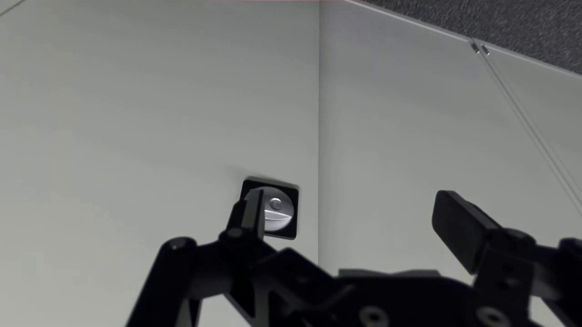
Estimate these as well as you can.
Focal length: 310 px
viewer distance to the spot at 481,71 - 1068 millimetres
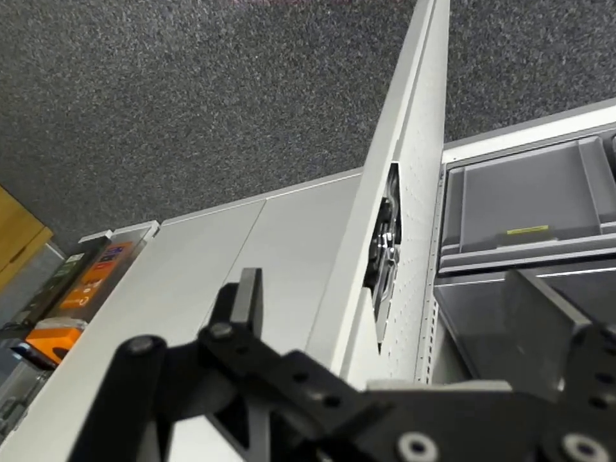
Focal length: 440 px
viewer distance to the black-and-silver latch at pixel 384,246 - 352 millimetres
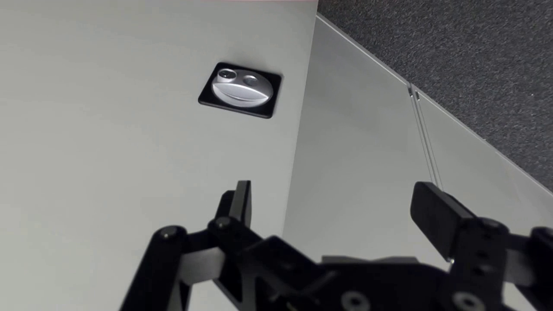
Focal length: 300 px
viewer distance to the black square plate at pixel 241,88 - 357 millimetres
